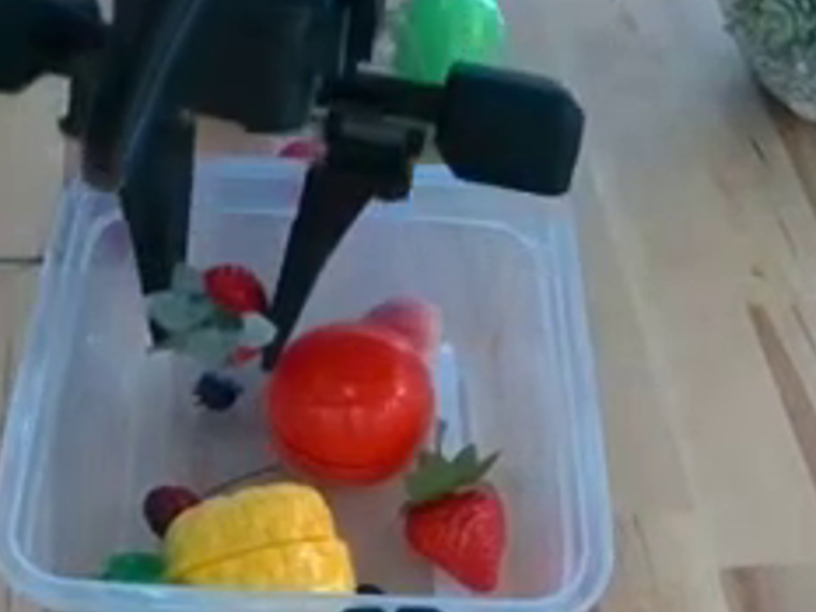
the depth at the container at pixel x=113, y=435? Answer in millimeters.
~401 mm

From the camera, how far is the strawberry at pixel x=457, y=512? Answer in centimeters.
~36.2 cm

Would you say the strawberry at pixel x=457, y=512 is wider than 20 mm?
yes

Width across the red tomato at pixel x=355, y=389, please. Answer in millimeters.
~54 mm

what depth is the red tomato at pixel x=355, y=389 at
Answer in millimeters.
~366 mm

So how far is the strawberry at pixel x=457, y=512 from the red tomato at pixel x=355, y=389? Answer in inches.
~2.0 in

